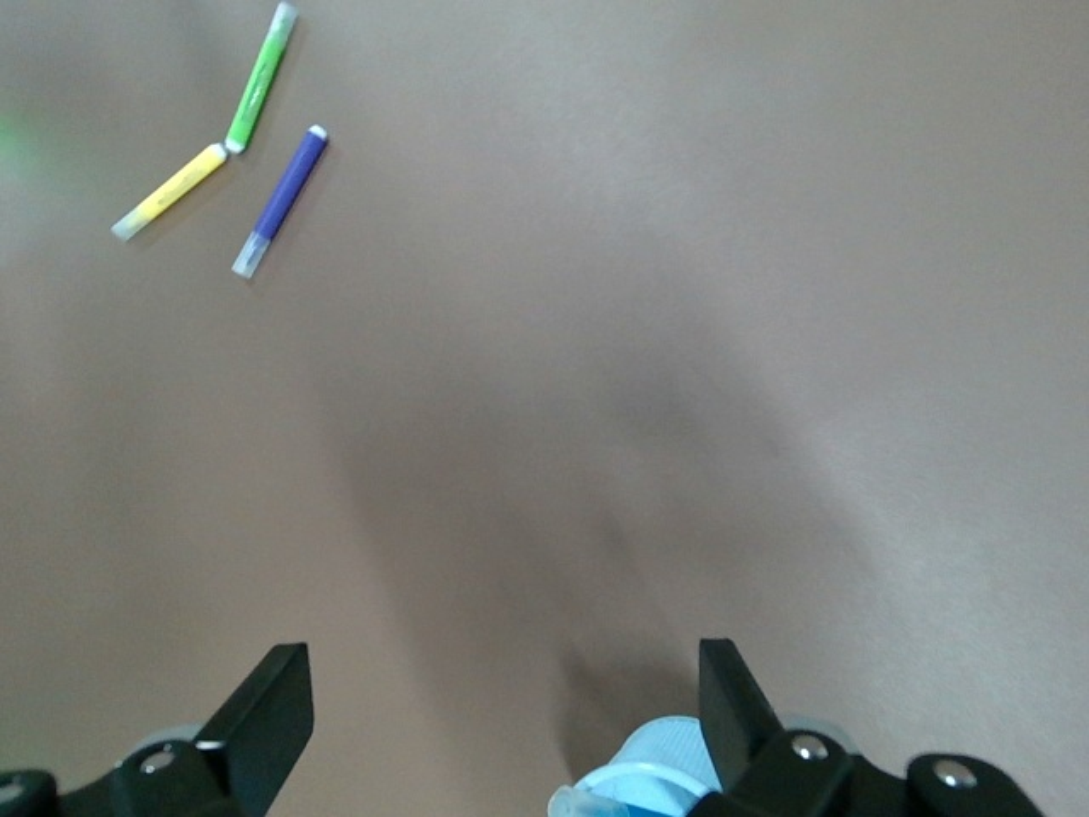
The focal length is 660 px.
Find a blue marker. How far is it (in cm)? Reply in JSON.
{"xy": [290, 186], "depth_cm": 51.4}
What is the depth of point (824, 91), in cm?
38.2
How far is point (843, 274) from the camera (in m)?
0.361
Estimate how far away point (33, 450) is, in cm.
59.2
